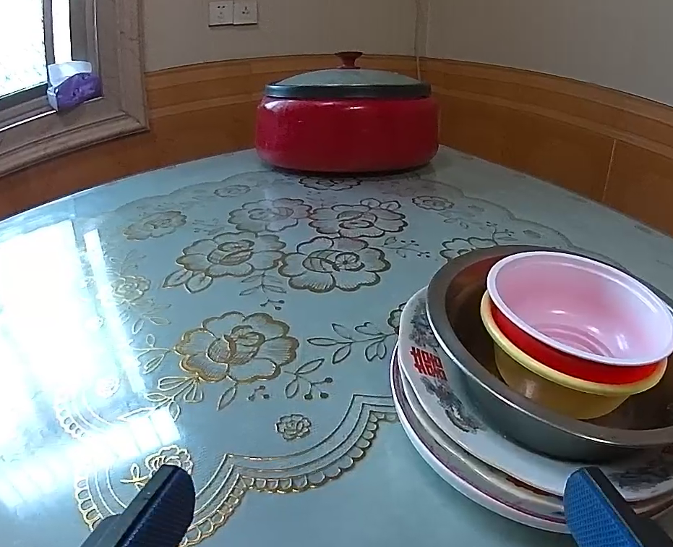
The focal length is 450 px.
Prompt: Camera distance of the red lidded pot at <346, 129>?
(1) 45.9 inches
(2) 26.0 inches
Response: (2)

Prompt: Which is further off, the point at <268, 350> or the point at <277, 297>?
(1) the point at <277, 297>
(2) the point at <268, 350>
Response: (1)

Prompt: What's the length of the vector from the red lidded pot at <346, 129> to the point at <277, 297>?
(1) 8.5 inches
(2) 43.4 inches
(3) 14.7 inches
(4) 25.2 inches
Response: (3)

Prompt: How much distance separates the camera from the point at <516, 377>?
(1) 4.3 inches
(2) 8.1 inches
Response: (2)

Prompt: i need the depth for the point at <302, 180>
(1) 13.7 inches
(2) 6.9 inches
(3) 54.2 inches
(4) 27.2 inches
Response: (4)

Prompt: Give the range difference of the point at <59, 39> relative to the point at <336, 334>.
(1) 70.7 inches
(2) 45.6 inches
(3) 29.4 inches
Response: (3)

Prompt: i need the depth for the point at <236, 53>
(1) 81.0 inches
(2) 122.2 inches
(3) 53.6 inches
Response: (3)

